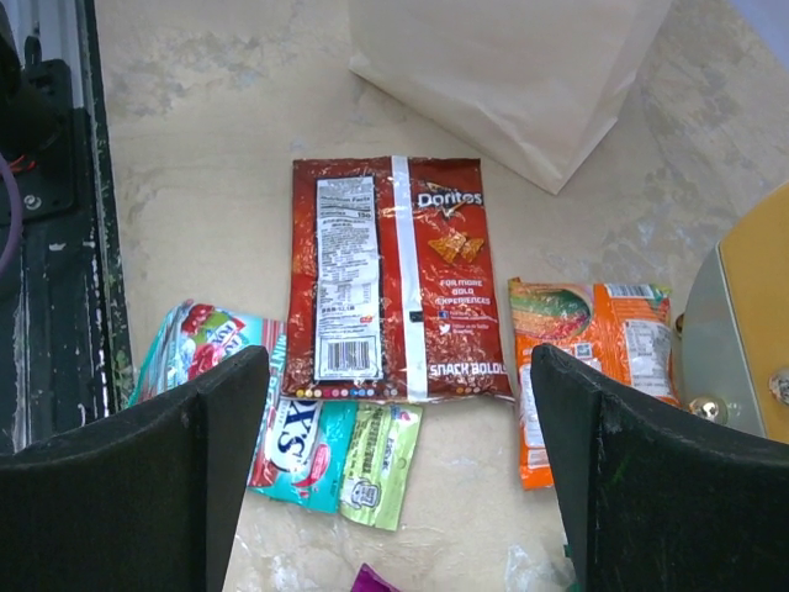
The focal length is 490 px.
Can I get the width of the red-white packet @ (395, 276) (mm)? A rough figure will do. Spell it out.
one hundred seventy-one millimetres
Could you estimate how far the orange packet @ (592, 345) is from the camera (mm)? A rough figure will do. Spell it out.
three hundred sixty-four millimetres
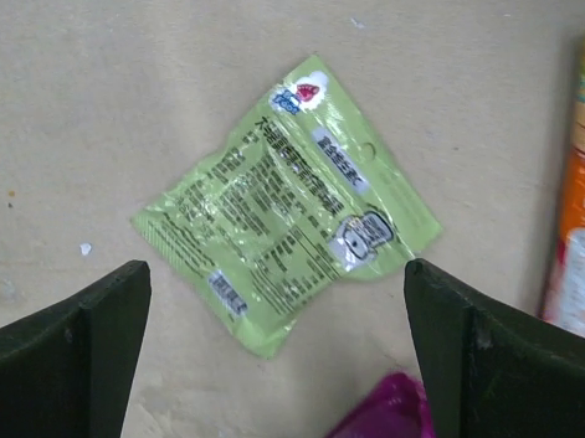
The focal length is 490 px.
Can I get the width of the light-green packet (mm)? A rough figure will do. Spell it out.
one hundred one millimetres
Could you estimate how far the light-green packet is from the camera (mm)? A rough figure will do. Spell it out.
two hundred millimetres
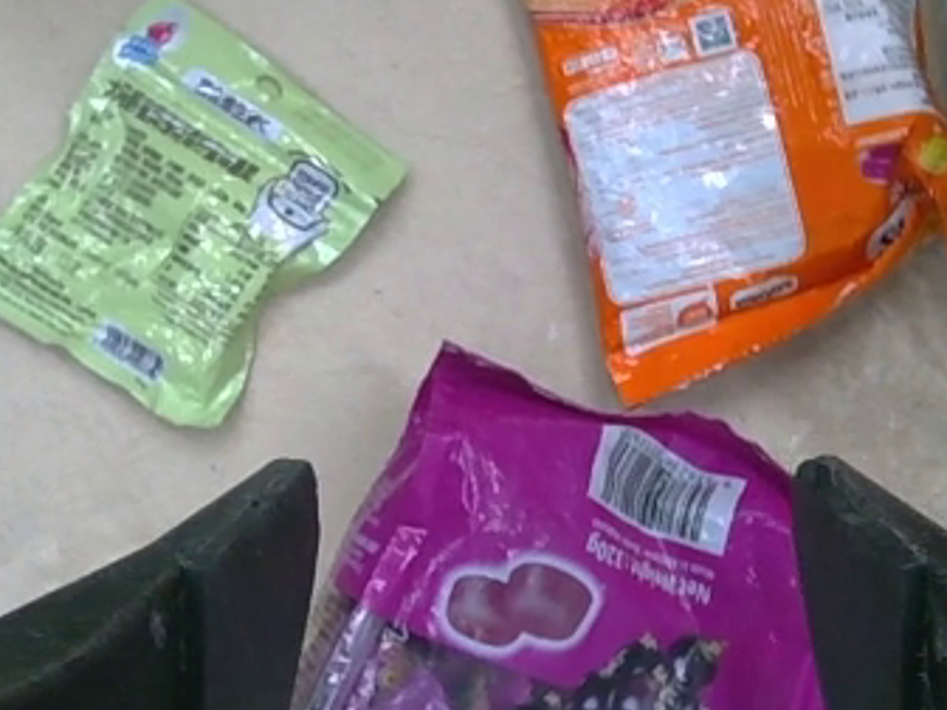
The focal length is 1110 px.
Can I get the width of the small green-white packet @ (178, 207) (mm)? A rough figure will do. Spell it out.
seventy-six millimetres
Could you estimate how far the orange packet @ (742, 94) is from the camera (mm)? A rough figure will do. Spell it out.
three hundred eighteen millimetres
